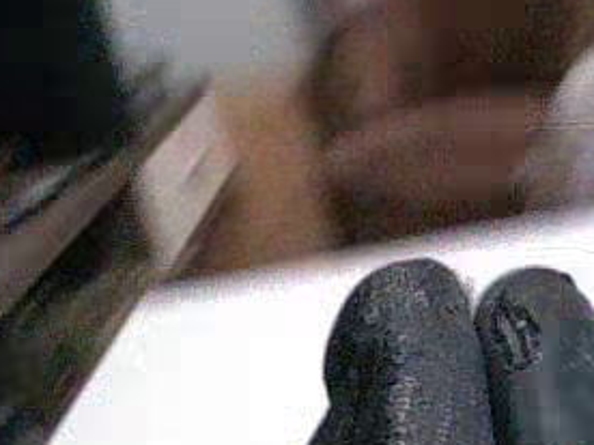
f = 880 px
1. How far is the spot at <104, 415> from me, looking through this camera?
601 mm
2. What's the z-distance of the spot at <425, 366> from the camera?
73 mm
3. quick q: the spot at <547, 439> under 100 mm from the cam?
Yes
